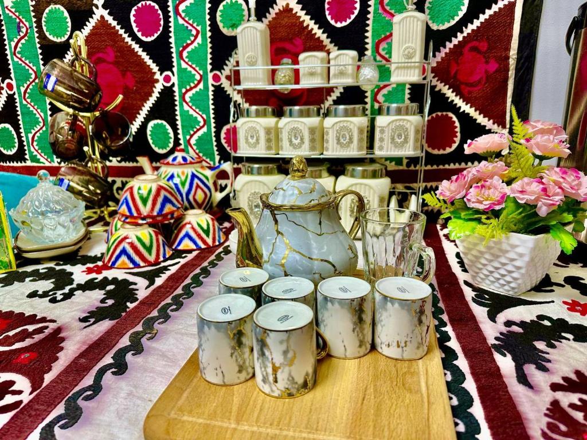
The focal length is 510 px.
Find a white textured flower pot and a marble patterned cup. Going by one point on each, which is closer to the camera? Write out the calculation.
White textured flower pot: at (508, 260), depth ~ 77.8 cm
Marble patterned cup: at (286, 349), depth ~ 51.6 cm
Depths: 51.6 < 77.8
Closer: marble patterned cup
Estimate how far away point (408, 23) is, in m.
0.985
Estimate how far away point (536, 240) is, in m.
0.749
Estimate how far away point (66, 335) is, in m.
0.705
